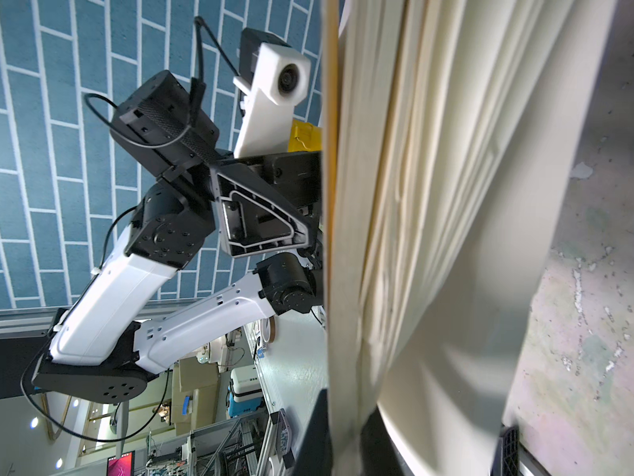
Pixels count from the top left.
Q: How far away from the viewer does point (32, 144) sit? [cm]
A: 50.8
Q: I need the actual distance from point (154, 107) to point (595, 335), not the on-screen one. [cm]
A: 38.6
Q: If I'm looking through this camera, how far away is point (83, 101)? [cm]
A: 50.9
